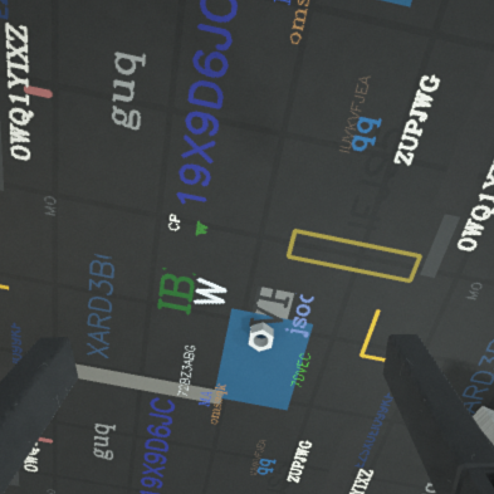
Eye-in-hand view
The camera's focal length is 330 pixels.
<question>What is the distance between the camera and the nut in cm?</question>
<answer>18.8 cm</answer>
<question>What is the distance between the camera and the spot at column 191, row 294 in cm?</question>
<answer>18.2 cm</answer>
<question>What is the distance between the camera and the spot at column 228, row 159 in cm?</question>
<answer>15.8 cm</answer>
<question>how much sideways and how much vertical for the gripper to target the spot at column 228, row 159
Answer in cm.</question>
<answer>Left 0.5 cm, up 5.4 cm</answer>
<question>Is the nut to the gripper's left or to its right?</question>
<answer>Right</answer>
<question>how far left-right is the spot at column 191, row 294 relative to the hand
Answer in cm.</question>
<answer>Left 2.8 cm</answer>
